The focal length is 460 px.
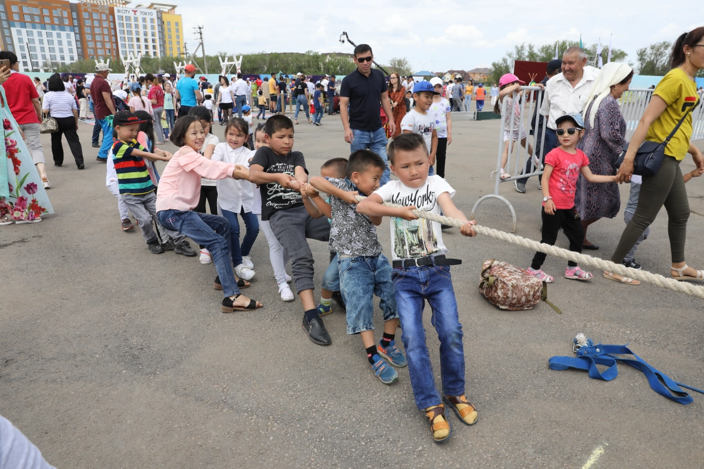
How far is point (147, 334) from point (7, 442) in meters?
2.72

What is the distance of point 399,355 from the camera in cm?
323

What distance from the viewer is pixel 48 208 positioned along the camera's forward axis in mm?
6664

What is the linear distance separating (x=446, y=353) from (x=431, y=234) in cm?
73

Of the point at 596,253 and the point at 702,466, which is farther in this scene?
the point at 596,253

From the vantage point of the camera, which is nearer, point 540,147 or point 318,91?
point 540,147

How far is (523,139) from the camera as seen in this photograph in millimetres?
9367

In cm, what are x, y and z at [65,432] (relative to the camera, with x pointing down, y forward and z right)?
(112, 258, -162)

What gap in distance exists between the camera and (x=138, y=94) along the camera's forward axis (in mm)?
12422

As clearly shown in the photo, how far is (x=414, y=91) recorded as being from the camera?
5.87m

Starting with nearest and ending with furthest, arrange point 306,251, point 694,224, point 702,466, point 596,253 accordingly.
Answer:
point 702,466 < point 306,251 < point 596,253 < point 694,224

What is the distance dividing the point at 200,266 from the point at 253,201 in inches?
40.3

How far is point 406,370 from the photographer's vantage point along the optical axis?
123 inches

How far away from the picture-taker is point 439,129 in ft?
21.0

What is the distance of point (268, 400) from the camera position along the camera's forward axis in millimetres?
2832

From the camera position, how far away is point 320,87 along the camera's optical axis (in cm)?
2280

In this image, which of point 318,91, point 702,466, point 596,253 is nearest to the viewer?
point 702,466

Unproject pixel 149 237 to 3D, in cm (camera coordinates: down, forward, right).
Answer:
(4, 546, -242)

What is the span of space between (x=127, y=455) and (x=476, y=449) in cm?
184

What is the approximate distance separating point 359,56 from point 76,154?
722 centimetres

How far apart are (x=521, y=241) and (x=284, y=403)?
1.69m

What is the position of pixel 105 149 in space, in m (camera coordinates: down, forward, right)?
(-2.00, 10.77, -5.82)

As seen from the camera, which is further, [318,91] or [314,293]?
[318,91]
